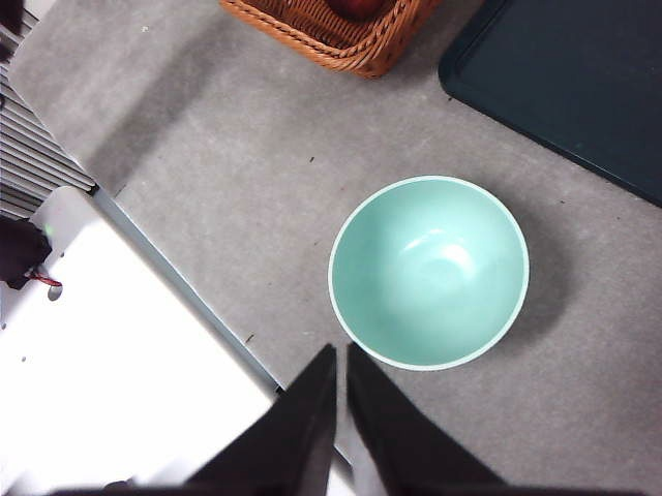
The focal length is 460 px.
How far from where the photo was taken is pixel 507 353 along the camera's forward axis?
0.988ft

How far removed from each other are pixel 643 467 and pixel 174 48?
54.4 cm

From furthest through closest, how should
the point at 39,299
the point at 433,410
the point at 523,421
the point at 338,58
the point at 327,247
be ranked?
the point at 39,299 → the point at 327,247 → the point at 338,58 → the point at 433,410 → the point at 523,421

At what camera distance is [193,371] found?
1.240ft

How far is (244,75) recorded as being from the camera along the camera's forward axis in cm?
45.6

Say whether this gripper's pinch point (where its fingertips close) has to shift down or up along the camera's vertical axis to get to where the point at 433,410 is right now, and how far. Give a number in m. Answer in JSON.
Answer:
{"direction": "down", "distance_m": 0.078}

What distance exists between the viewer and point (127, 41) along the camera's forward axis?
0.540 meters

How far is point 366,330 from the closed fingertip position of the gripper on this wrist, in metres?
0.171

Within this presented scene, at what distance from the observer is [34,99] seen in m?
0.573

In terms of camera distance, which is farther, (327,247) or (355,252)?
(327,247)

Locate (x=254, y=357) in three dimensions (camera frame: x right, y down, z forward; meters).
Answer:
(-0.065, 0.086, 0.361)

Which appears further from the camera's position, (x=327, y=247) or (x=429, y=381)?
(x=327, y=247)

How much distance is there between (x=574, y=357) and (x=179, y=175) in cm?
36.5

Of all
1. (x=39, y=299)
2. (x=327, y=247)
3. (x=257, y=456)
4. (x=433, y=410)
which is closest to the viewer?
(x=257, y=456)

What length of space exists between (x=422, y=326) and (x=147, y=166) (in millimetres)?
321

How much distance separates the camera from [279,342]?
1.179 ft

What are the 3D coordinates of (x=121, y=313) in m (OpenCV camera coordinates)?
(-0.196, 0.061, 0.423)

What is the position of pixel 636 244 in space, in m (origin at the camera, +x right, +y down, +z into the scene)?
(0.185, -0.001, 0.291)

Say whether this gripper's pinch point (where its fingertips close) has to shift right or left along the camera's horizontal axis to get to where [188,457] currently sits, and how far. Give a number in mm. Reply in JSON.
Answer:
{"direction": "left", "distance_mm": 115}

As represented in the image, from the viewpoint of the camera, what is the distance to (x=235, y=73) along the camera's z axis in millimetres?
461

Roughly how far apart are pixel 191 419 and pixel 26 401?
7.31 inches

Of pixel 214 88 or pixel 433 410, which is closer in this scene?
pixel 433 410

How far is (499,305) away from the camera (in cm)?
27.9

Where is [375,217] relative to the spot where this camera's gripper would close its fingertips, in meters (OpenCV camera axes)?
(0.023, -0.049, 0.182)

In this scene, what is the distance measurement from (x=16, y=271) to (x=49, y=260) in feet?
0.102

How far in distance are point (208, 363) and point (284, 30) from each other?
27.2 centimetres

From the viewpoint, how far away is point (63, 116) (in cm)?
54.2
